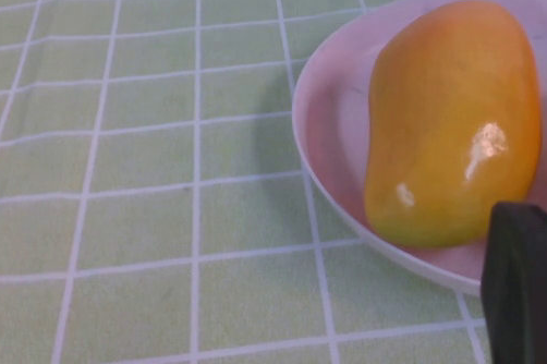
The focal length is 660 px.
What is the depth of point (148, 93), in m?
0.34
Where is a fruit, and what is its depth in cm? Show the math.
Position in the image: (456, 107)
Endpoints: (370, 119), (541, 128)
Span in pixels = sqrt((541 - 370)**2 + (128 - 119)**2) = 171 px
True span ~ 6.3 cm
Depth = focal length * true span / span in pixels = 660 * 6.3 / 171 = 24.3 cm
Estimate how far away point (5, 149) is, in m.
0.32
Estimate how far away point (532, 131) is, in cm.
23.9
